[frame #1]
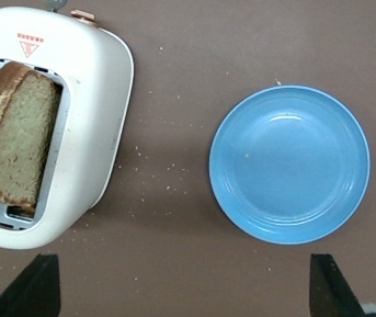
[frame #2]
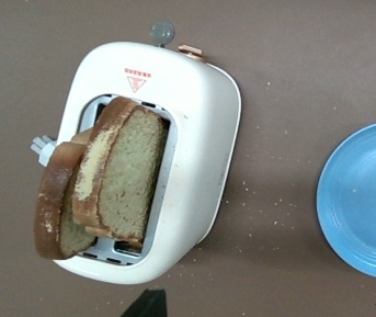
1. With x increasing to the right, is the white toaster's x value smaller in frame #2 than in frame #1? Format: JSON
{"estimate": "no"}
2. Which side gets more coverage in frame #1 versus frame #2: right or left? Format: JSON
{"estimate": "right"}
